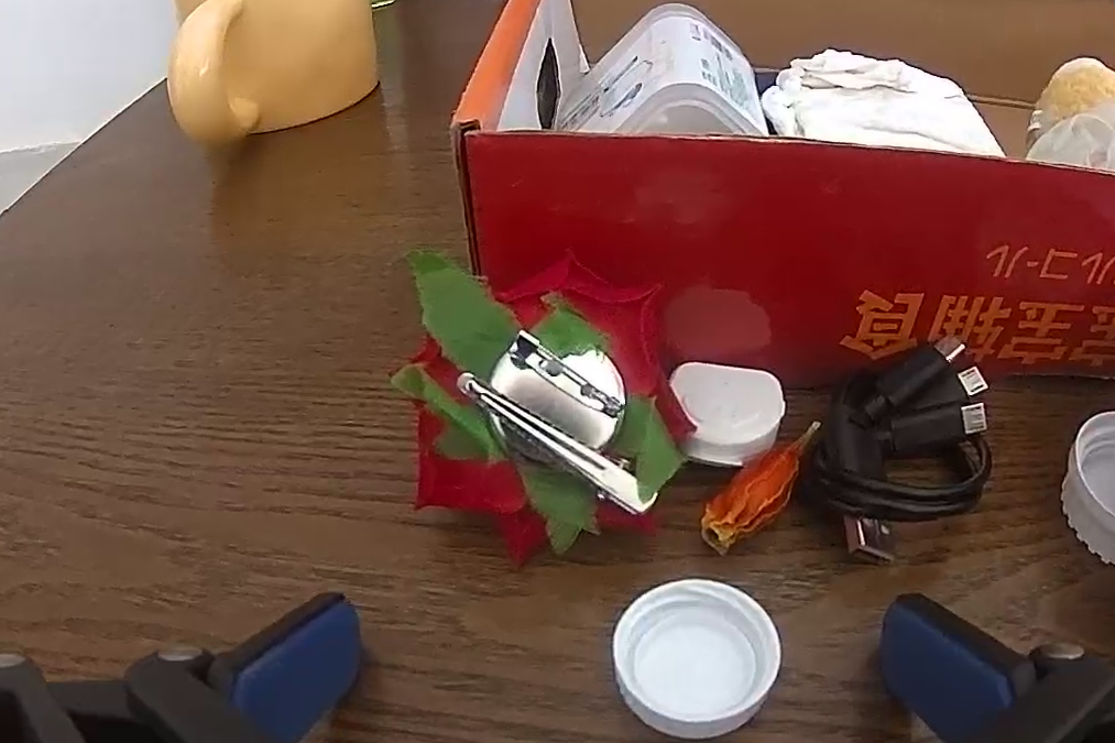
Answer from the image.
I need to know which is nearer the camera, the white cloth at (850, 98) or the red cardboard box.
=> red cardboard box
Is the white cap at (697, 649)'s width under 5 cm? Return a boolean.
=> true
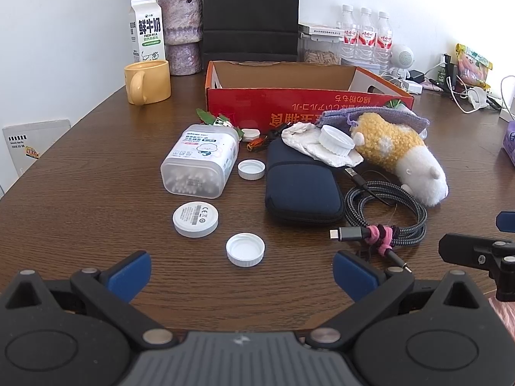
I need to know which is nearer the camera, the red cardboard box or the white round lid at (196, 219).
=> white round lid
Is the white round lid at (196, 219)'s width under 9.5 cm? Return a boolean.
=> true
